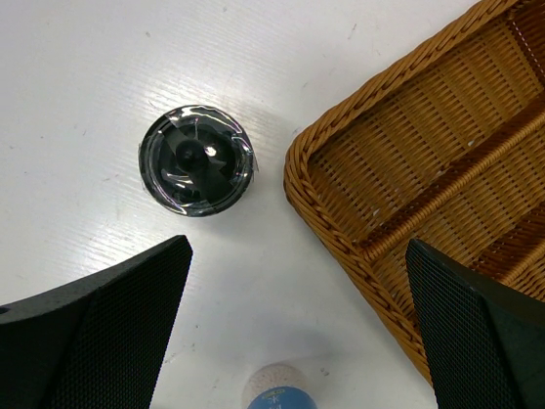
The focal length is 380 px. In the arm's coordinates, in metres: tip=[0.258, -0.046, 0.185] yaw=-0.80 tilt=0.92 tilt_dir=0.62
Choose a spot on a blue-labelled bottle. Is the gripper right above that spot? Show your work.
Blue-labelled bottle: pixel (281, 401)
Spot straight below the gripper: (264, 223)
Offset right in the picture ≈ 0.010 m
Offset up in the picture ≈ -0.123 m
Picture right, in the arm's axes = (cos(yaw), sin(yaw)) = (cos(-0.80), sin(-0.80)) = (0.697, -0.717)
Picture up, in the arm's axes = (-sin(yaw), cos(yaw)) = (0.717, 0.697)
Move = offset right × picture right + offset up × picture up = 0.010 × (0.697, -0.717) + (-0.123) × (0.717, 0.697) = (-0.081, -0.093) m
New position = tip + move = (0.258, -0.046) + (-0.081, -0.093) = (0.177, -0.139) m
Length of the move = √((-0.081)² + (-0.093)²) = 0.123 m
Lined up (within 0.02 m)? 0.123 ≥ 0.02, so no
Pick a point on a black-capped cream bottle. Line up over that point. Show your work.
Black-capped cream bottle: pixel (195, 161)
Spot straight below the gripper: (264, 223)
Offset right in the picture ≈ -0.042 m
Offset up in the picture ≈ 0.035 m
Picture right, in the arm's axes = (cos(yaw), sin(yaw)) = (cos(-0.80), sin(-0.80)) = (0.697, -0.717)
Picture up, in the arm's axes = (-sin(yaw), cos(yaw)) = (0.717, 0.697)
Move = offset right × picture right + offset up × picture up = -0.042 × (0.697, -0.717) + 0.035 × (0.717, 0.697) = (-0.004, 0.055) m
New position = tip + move = (0.258, -0.046) + (-0.004, 0.055) = (0.254, 0.009) m
Length of the move = √((-0.004)² + 0.055²) = 0.055 m
Lined up before moving (within 0.02 m)? 0.055 ≥ 0.02, so no
